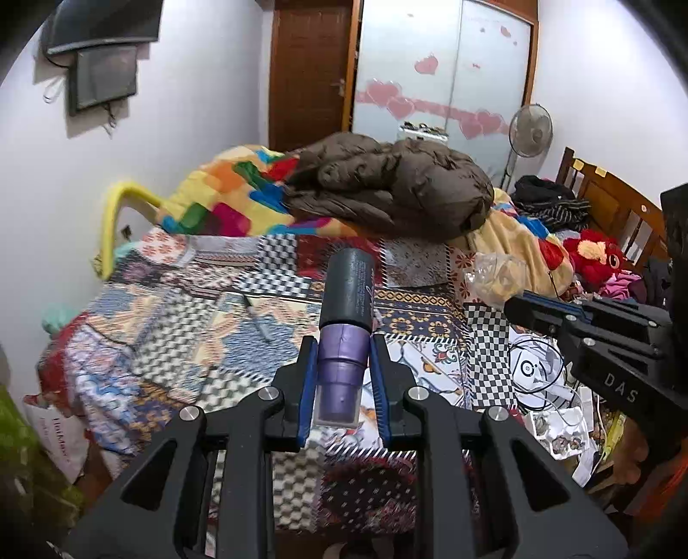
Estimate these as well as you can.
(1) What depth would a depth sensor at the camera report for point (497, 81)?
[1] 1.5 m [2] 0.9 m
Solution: [1]
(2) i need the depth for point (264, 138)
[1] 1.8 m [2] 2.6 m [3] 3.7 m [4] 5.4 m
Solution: [2]
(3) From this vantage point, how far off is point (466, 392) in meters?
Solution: 0.4 m.
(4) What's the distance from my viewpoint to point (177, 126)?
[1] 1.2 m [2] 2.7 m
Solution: [1]
